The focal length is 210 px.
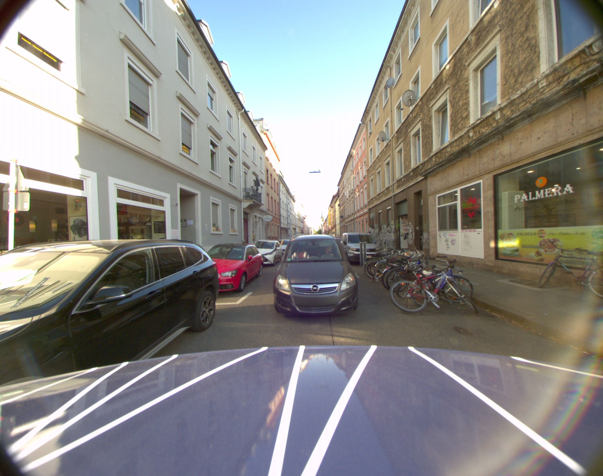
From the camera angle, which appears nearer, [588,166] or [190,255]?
[190,255]

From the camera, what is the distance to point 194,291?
3.39 m

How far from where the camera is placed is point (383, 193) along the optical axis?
1868cm

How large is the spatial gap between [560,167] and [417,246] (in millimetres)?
7781

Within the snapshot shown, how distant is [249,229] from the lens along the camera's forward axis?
19.4m

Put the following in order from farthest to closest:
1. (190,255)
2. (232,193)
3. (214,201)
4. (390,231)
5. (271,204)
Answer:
(271,204), (390,231), (232,193), (214,201), (190,255)

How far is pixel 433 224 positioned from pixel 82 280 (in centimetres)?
1220

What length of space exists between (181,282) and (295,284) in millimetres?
1868

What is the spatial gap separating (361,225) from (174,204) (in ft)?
78.9

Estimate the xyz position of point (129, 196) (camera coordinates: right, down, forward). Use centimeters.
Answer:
(-558, -140, 683)

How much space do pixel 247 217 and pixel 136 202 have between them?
11.0 m

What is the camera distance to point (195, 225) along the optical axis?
1078 centimetres

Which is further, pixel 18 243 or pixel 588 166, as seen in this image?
pixel 18 243

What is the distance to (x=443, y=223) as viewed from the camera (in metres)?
9.83

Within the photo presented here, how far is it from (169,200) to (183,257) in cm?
650

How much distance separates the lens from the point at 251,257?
25.6 ft

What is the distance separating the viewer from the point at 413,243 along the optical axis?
1305cm

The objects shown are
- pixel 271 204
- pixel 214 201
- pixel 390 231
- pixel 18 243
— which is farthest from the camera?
pixel 271 204

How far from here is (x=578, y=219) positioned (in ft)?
28.1

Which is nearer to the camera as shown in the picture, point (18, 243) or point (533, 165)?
point (533, 165)

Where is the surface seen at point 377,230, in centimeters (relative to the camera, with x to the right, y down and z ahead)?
(745, -94, 2105)

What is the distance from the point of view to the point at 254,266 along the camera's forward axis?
762cm

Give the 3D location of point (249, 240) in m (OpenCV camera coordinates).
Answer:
(-4.89, 0.05, 19.39)
